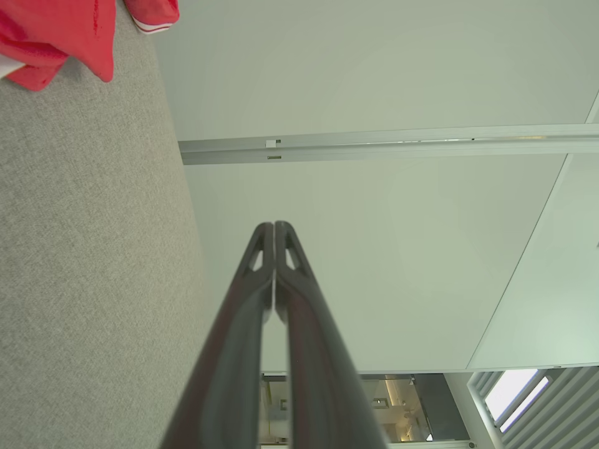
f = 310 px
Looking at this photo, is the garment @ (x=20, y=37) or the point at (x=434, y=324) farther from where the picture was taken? the point at (x=434, y=324)
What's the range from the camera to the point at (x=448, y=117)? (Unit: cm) 70.9 centimetres
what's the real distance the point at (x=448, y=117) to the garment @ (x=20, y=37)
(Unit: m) 0.762 metres
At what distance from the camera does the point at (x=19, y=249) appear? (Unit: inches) 5.7 inches
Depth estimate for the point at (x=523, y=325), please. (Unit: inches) 44.8 inches
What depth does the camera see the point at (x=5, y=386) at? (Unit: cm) 13.8 centimetres
